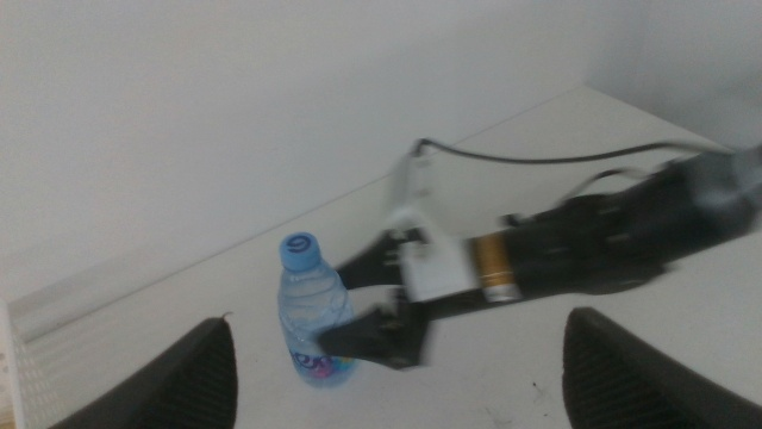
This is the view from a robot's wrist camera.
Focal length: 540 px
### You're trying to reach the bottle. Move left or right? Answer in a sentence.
Relative to my fingers, the bottle is on my left.

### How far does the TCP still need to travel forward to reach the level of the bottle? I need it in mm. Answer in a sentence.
The forward offset of the bottle from the gripper's fingertips along the gripper's pointing direction is 277 mm.

